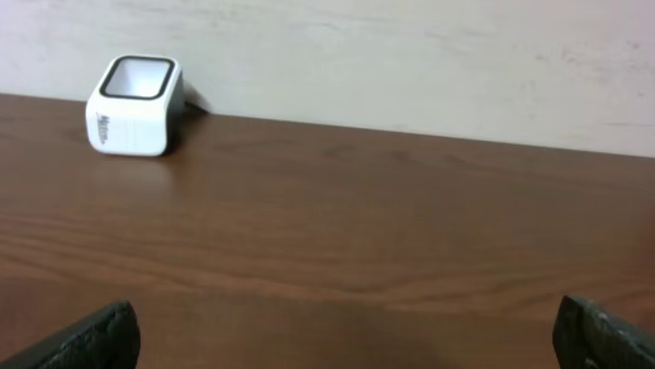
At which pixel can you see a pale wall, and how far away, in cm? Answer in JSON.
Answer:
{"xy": [445, 34], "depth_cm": 54.5}

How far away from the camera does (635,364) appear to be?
6.7 cm

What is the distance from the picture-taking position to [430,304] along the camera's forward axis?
0.33 metres

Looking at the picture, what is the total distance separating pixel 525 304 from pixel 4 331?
0.38 meters

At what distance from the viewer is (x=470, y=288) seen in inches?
13.55

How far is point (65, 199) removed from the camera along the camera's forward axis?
0.40 meters

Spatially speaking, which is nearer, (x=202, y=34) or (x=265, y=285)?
(x=265, y=285)

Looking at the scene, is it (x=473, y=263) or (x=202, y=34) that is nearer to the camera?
(x=473, y=263)

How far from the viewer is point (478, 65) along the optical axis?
563mm

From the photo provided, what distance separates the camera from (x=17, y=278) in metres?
0.31

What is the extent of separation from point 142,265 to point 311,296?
139 mm

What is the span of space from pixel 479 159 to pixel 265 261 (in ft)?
1.16

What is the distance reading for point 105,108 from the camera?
1.496ft

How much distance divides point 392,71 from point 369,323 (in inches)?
14.96

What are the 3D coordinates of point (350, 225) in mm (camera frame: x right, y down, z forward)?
(23, 40, 406)

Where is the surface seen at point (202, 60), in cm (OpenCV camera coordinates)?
(-17.4, -17.3, 57.6)

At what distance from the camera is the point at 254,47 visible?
1.850ft

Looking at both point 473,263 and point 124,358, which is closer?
point 124,358
